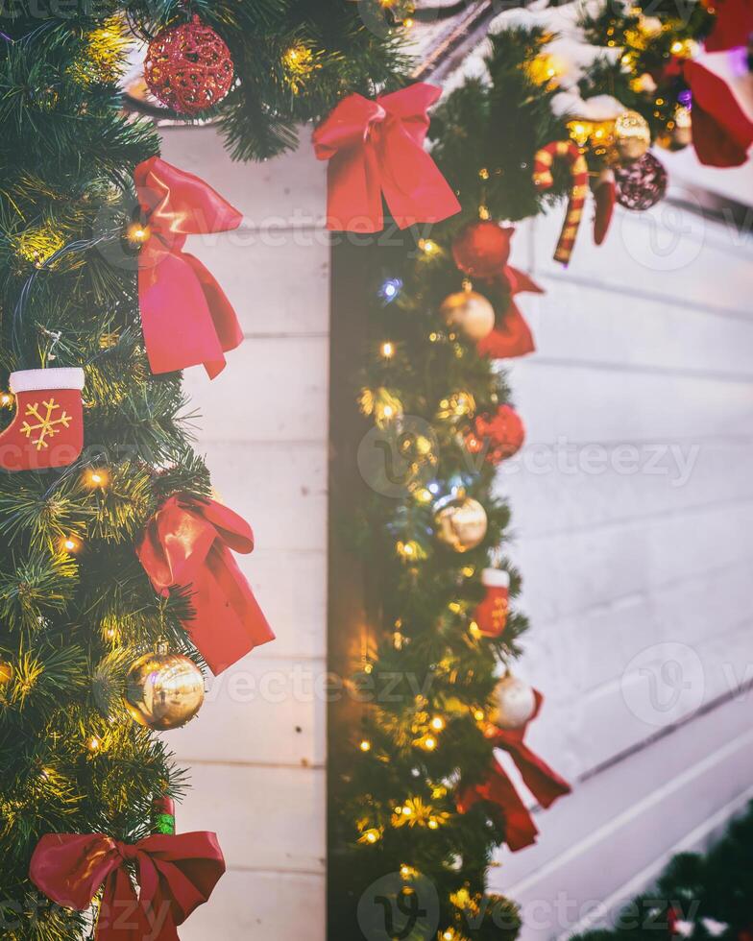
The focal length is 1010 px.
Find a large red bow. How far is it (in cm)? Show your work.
Location: (182, 276)
Edges: (170, 164), (191, 364)
Apparent size = sqrt((191 - 170)**2 + (364 - 164)**2) = 201 px
True size ~ 17.4 cm
Depth = focal length * true size / apparent size = 1010 * 17.4 / 201 = 87.4 cm
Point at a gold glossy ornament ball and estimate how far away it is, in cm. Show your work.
Location: (163, 690)
Edges: (131, 713), (198, 667)
Apparent size = sqrt((198 - 131)**2 + (713 - 667)**2) = 81 px
True size ~ 6.9 cm
Depth = focal length * true size / apparent size = 1010 * 6.9 / 81 = 86.0 cm
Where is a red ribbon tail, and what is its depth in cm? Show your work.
Location: (217, 315)
Edges: (191, 254), (224, 368)
Apparent size = sqrt((224 - 191)**2 + (368 - 254)**2) = 119 px
True size ~ 10.9 cm
Depth = focal length * true size / apparent size = 1010 * 10.9 / 119 = 92.5 cm
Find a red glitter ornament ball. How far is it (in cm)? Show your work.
Location: (188, 67)
Edges: (182, 23), (195, 113)
Apparent size = sqrt((195 - 182)**2 + (113 - 23)**2) = 91 px
True size ~ 8.0 cm
Depth = focal length * true size / apparent size = 1010 * 8.0 / 91 = 88.8 cm
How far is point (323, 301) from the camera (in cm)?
120.6
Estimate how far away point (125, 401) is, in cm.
87.1
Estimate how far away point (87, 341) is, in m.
0.862
